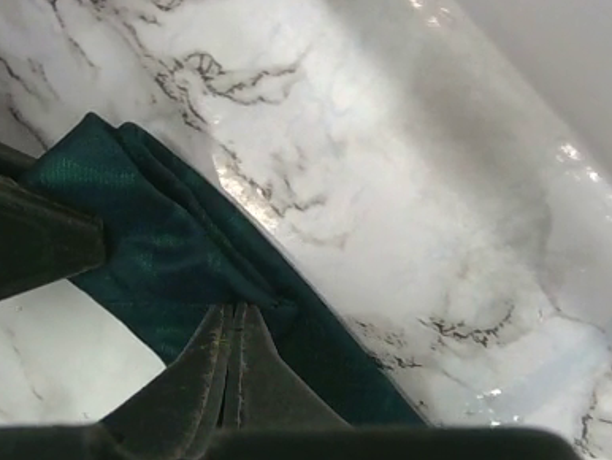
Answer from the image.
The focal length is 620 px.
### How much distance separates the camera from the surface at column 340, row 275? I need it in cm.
15.6 centimeters from the camera.

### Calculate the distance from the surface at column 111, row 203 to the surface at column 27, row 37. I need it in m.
Approximately 0.056 meters.

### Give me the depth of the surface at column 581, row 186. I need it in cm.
That's 14.2 centimeters.

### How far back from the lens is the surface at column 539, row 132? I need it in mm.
Somewhere near 141 millimeters.

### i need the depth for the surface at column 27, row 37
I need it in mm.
About 158 millimeters.

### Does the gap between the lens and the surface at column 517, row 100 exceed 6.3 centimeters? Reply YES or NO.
YES

